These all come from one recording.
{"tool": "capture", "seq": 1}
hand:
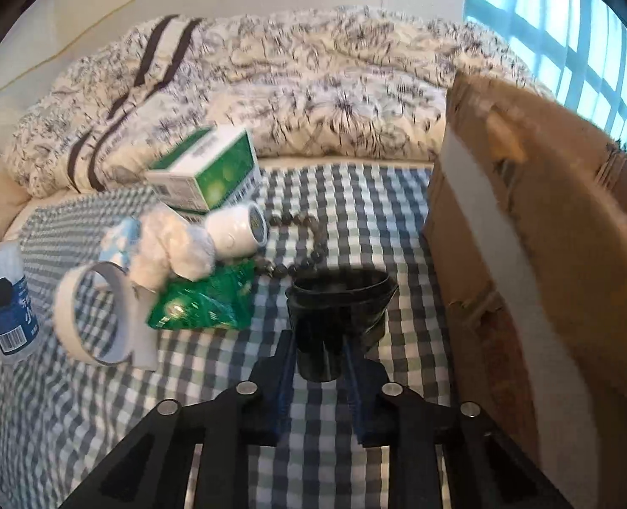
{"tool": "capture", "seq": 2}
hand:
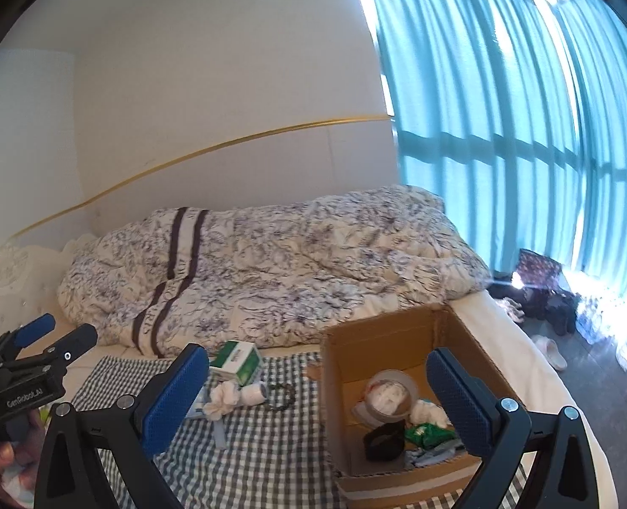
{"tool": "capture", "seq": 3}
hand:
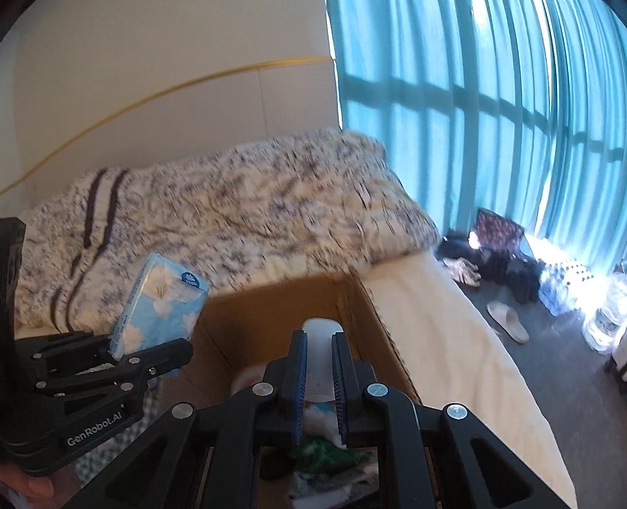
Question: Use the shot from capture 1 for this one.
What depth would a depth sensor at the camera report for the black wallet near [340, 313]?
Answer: The range from the camera to the black wallet near [340, 313] is 0.110 metres.

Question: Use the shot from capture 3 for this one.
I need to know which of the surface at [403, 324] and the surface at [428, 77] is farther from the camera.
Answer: When the surface at [403, 324] and the surface at [428, 77] are compared by camera distance, the farther is the surface at [428, 77].

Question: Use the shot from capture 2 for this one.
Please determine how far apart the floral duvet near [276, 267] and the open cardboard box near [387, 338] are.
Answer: Taking depth into account, the floral duvet near [276, 267] and the open cardboard box near [387, 338] are 0.505 metres apart.

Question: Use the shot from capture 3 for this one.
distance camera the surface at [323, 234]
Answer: The range from the camera to the surface at [323, 234] is 0.483 metres.

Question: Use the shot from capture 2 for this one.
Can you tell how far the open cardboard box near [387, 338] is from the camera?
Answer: The photo places the open cardboard box near [387, 338] at a depth of 0.422 metres.

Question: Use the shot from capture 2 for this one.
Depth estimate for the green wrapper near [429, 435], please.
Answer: The depth of the green wrapper near [429, 435] is 0.277 metres.

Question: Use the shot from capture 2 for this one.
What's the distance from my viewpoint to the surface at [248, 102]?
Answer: From the look of it, the surface at [248, 102] is 1.116 metres from the camera.

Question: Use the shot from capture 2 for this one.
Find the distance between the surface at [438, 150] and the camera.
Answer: From the lens, the surface at [438, 150] is about 1.213 metres away.

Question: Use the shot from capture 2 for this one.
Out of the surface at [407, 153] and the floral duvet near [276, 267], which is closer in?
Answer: Weighing the surface at [407, 153] against the floral duvet near [276, 267] for camera distance, the nearer is the floral duvet near [276, 267].

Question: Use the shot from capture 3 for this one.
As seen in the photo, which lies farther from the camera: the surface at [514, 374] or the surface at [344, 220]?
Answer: Seen from the camera, of the surface at [514, 374] and the surface at [344, 220] the further one is the surface at [344, 220].

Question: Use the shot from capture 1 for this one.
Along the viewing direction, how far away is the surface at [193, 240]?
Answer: From where the picture was taken, the surface at [193, 240] is about 0.157 metres away.

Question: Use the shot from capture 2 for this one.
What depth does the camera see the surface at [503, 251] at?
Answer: The camera's distance to the surface at [503, 251] comes out to 1.421 metres.

